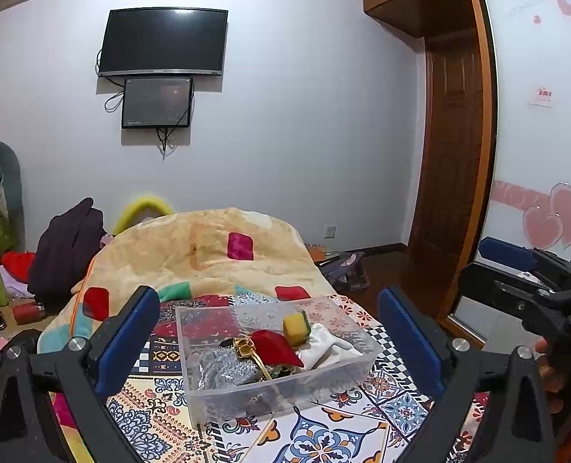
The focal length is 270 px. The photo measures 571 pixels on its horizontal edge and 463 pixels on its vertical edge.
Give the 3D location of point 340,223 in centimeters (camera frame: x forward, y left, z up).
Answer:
(202.5, -42.9, 5.7)

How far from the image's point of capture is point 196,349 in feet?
1.22

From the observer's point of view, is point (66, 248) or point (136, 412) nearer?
point (136, 412)

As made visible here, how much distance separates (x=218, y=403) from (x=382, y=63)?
226.9cm

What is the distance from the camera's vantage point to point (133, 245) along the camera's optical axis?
2.357 ft

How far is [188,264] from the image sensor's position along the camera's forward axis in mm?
725

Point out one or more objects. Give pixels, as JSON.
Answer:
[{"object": "patterned bed cover", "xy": [325, 452]}]

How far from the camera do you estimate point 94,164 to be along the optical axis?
3.959ft

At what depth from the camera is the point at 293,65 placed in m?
1.46

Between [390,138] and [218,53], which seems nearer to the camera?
[218,53]

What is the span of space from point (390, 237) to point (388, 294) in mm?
2390

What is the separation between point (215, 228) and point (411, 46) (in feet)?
7.65

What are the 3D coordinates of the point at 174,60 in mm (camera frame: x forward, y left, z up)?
(1126, 598, 927)

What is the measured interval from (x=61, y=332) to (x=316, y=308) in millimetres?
592

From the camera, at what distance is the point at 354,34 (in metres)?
1.53

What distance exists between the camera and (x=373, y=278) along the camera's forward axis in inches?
73.97

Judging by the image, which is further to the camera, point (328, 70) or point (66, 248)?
point (328, 70)

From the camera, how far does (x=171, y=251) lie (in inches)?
28.61
